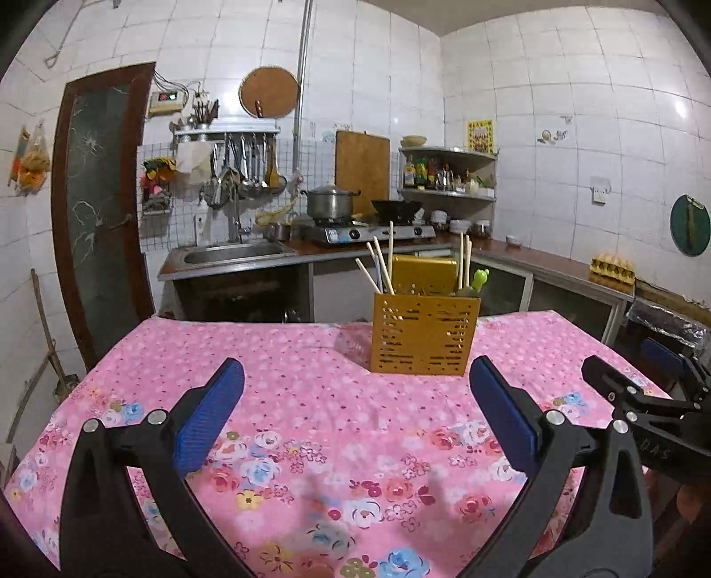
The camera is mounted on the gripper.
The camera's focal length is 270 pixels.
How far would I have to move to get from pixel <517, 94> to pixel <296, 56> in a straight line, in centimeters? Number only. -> 156.8
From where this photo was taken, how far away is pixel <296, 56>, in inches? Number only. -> 49.7
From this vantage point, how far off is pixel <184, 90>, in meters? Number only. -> 0.989
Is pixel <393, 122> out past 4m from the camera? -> no
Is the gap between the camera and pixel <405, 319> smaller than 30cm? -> no
